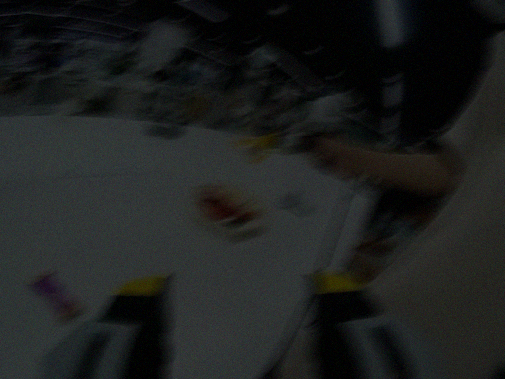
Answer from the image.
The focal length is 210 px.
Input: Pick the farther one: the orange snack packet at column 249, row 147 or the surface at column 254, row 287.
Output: the orange snack packet at column 249, row 147
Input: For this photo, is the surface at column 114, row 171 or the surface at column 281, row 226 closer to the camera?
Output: the surface at column 114, row 171
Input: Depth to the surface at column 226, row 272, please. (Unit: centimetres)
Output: 37 centimeters
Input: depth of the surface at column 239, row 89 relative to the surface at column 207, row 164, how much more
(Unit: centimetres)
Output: 79 centimeters
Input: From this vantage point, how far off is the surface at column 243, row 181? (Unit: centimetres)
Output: 79 centimeters
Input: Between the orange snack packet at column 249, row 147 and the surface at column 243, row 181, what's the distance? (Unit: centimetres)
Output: 36 centimeters
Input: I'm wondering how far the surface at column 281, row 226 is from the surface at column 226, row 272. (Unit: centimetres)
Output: 27 centimeters
